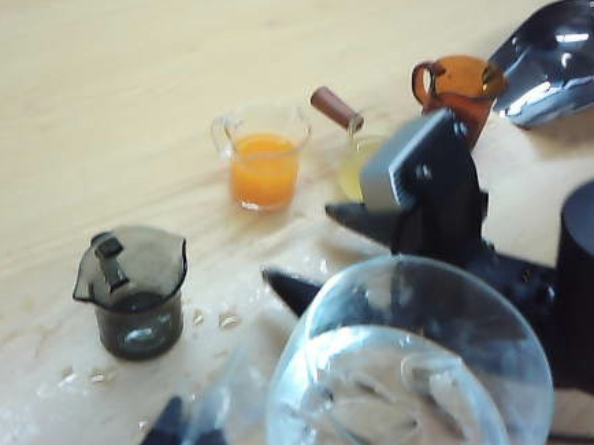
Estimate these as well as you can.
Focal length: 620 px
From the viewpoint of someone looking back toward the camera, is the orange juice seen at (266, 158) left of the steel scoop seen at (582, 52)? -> No.
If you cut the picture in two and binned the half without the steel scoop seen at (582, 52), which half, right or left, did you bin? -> Left.
